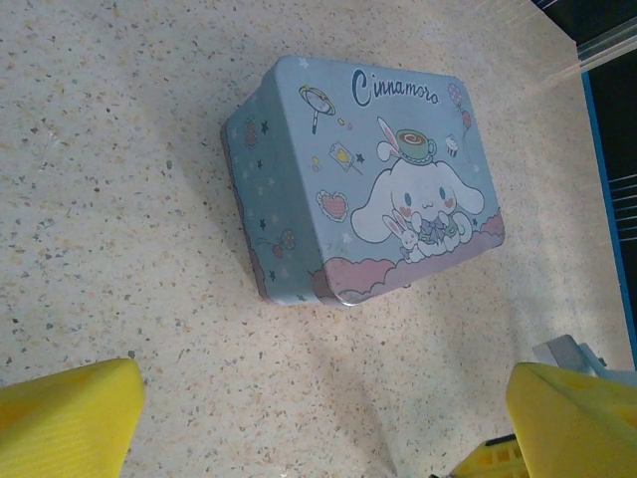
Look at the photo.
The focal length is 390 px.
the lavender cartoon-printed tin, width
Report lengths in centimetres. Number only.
12.6

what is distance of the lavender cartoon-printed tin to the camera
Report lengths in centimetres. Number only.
20.6

